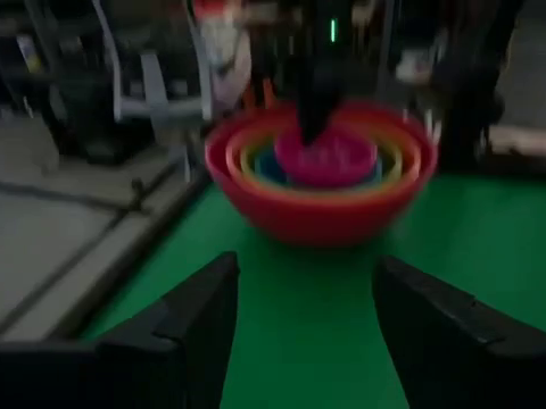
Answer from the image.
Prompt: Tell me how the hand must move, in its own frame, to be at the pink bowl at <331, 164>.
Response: Right: 2.0 inches, down: 1.8 inches, forward: 13.3 inches.

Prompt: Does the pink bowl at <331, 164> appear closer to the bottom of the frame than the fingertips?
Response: No.

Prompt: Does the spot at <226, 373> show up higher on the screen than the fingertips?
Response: No.

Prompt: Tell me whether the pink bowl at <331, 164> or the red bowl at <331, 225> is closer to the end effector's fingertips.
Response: The red bowl.

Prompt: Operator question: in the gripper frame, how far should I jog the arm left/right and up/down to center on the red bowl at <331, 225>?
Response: Right: 1.5 inches, down: 3.2 inches.

